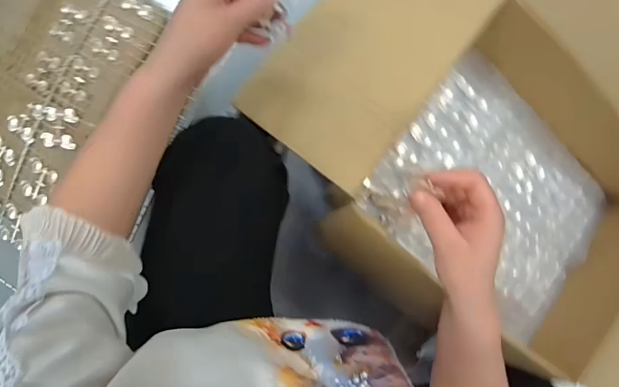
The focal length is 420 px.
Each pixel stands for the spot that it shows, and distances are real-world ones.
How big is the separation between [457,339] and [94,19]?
0.555 metres

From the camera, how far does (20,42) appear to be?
1.469 ft

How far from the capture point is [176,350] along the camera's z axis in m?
0.270

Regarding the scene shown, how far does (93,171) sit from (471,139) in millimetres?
500

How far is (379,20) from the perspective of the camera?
1.409 feet

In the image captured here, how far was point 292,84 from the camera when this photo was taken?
432 millimetres

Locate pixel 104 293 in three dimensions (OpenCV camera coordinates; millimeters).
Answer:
(-162, 77, 297)

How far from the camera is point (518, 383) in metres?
0.554

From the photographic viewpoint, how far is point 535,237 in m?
0.605

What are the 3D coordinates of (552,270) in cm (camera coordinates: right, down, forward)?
(40.2, 12.8, 61.0)

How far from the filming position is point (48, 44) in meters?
0.455

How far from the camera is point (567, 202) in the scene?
612mm

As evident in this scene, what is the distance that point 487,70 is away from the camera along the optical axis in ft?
1.942

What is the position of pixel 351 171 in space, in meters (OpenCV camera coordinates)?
(0.042, -0.022, 0.423)
